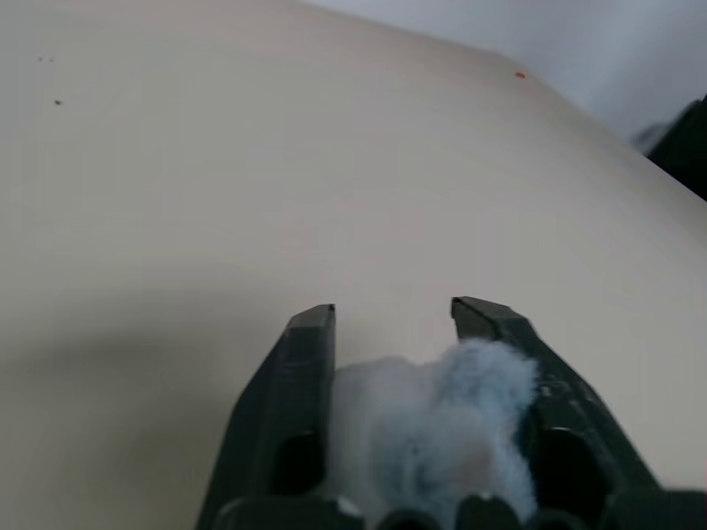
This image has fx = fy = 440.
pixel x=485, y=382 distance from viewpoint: 7 cm
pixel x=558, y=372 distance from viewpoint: 7 cm
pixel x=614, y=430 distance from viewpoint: 6 cm
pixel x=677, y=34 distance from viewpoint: 81 cm
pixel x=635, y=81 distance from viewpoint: 85 cm
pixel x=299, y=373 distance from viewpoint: 7 cm
